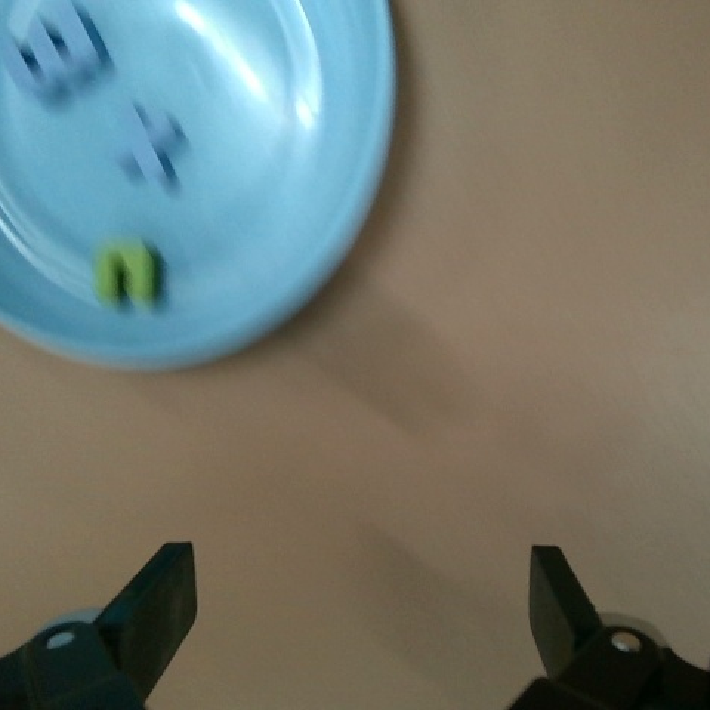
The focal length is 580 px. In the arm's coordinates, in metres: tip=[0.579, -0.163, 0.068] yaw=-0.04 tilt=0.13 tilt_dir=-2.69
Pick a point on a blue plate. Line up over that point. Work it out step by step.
Blue plate: pixel (210, 133)
Going straight down, the gripper lands at: (393, 486)
Error right in the image ~ -0.064 m
Error up in the image ~ 0.140 m
Image right, in the arm's axes = (cos(yaw), sin(yaw)) = (cos(-0.04), sin(-0.04)) = (0.999, -0.040)
Image up, in the arm's axes = (-sin(yaw), cos(yaw)) = (0.040, 0.999)
Move = error right * image right + error up * image up = -0.064 * (0.999, -0.040) + 0.140 * (0.040, 0.999) = (-0.058, 0.142) m
New position = tip + move = (0.579, -0.163) + (-0.058, 0.142) = (0.521, -0.021) m
Length of the move = sqrt((-0.058)**2 + 0.142**2) = 0.153 m
Already lined up (within 0.02 m)? 0.153 >= 0.02, so no
